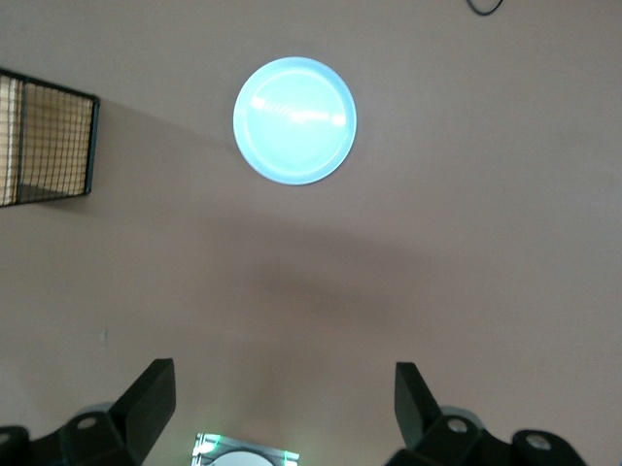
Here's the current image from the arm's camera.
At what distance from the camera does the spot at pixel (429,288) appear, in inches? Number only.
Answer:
24.8
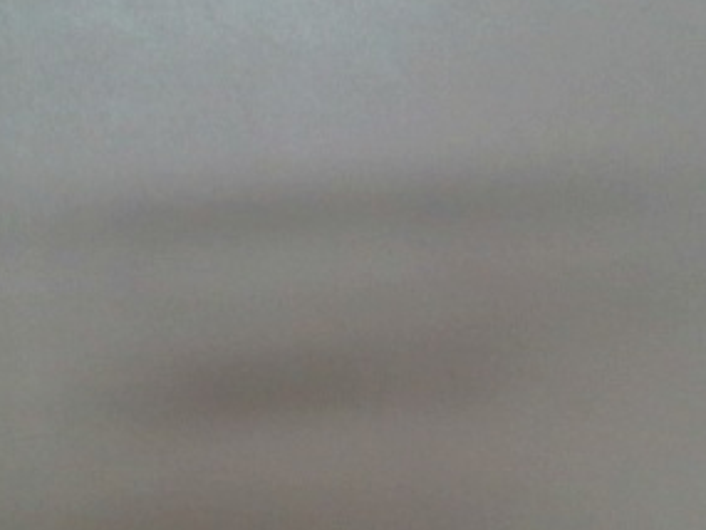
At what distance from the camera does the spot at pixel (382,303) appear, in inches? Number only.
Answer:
21.6
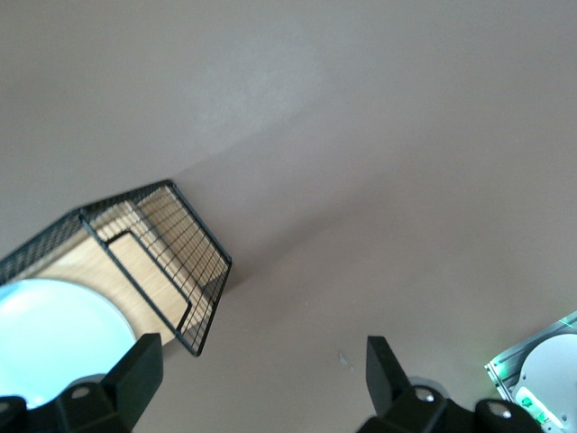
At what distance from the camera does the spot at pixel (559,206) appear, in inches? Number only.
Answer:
21.4
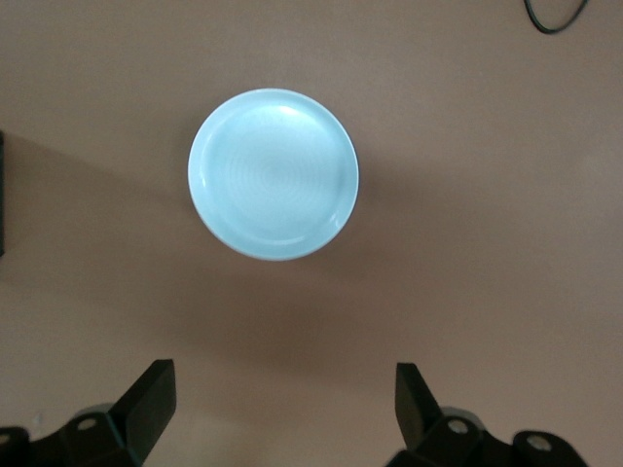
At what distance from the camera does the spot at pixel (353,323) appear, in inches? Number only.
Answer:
18.9
